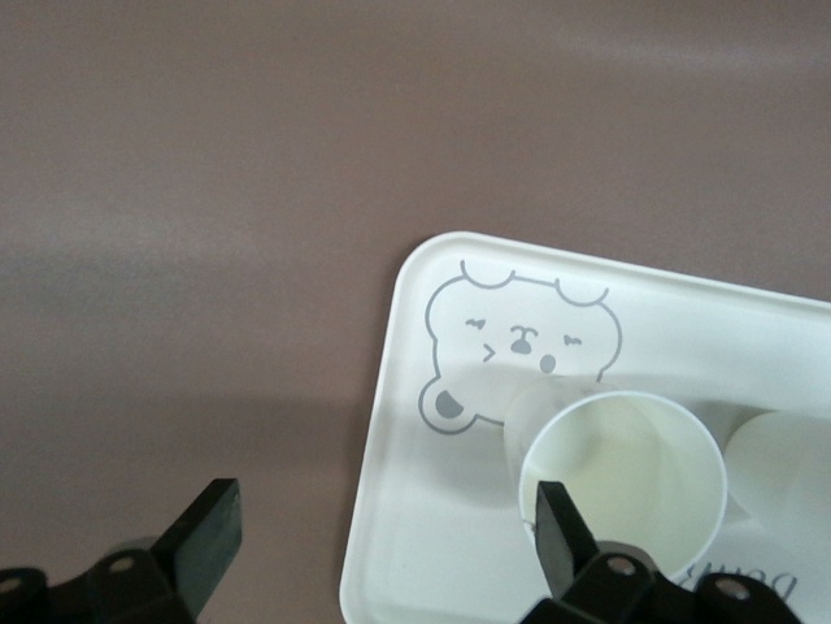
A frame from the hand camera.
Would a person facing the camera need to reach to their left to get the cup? Yes
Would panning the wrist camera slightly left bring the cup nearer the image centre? No
